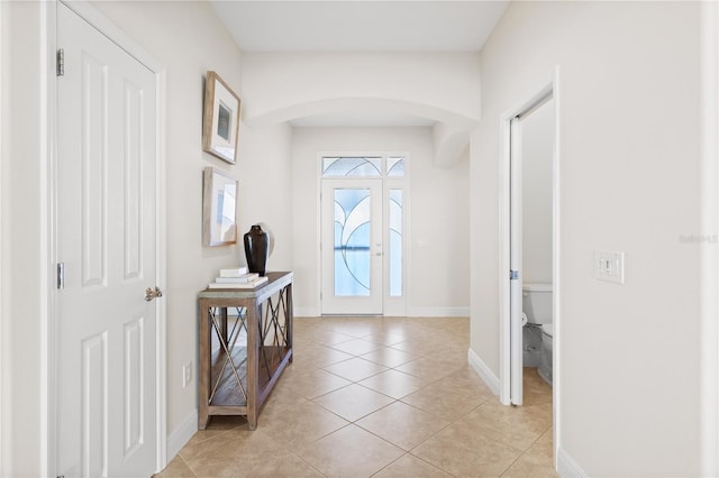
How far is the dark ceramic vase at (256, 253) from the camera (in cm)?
278.1
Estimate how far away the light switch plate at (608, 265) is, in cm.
146.2
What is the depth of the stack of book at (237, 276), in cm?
239.1
